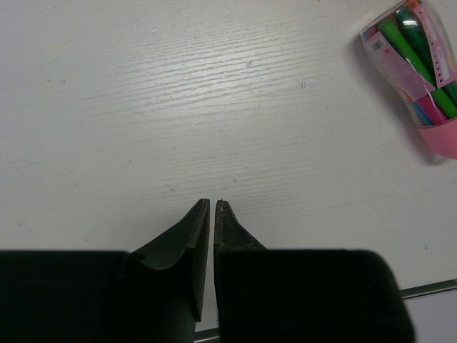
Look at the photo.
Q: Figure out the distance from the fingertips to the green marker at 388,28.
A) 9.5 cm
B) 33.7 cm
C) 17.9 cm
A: C
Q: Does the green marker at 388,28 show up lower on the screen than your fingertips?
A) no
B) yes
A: A
